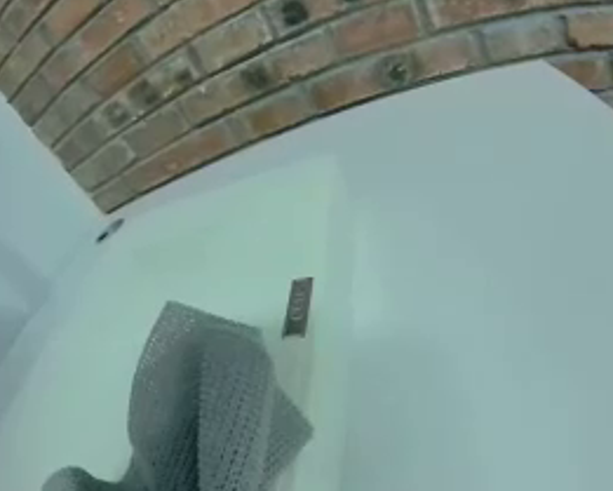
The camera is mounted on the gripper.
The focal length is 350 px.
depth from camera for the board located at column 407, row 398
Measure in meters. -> 0.167 m.
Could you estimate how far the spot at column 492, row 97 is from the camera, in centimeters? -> 40.9 cm.
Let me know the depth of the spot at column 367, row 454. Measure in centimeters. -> 15.0 cm.
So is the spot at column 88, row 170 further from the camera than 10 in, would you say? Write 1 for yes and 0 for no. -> 1
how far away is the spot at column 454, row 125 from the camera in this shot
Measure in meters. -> 0.386 m.
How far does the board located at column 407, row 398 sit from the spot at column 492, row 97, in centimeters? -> 38.5 cm.
